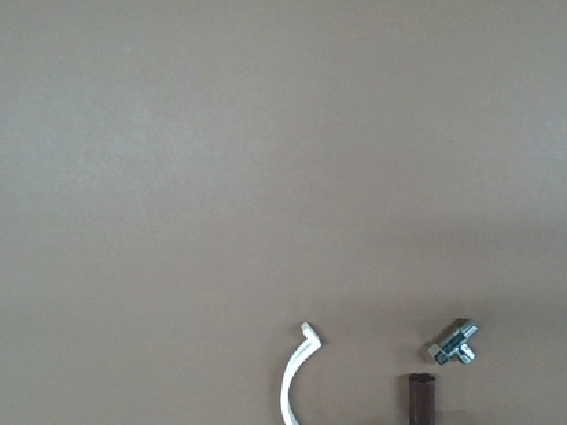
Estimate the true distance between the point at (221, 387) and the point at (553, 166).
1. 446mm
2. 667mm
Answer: 1
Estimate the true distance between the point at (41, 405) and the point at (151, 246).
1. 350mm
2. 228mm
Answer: 2
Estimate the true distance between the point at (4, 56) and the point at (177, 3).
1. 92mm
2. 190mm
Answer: 2
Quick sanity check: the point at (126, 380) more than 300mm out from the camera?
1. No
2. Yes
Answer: 2
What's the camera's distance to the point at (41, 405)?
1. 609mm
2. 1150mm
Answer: 1
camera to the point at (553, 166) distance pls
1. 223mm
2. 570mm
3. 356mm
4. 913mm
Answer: 2
